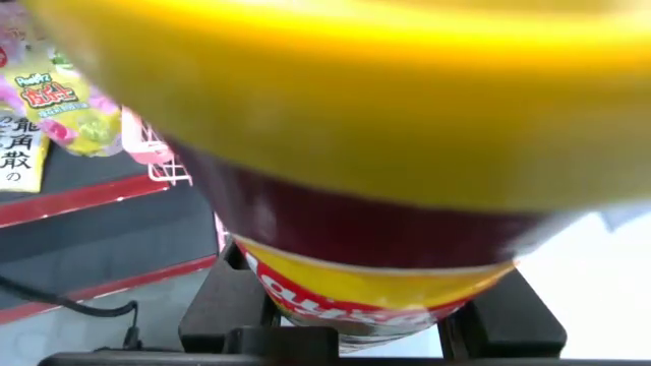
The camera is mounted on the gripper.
How far back from the lens is pixel 102,171? Measure in cm.
=> 60.0 centimeters, roughly.
How far back from the lens is pixel 111,282? Measure in cm.
=> 89.6 centimeters, roughly.
How far back from the lens is pixel 22,277? Measure in cm.
=> 88.2 centimeters, roughly.
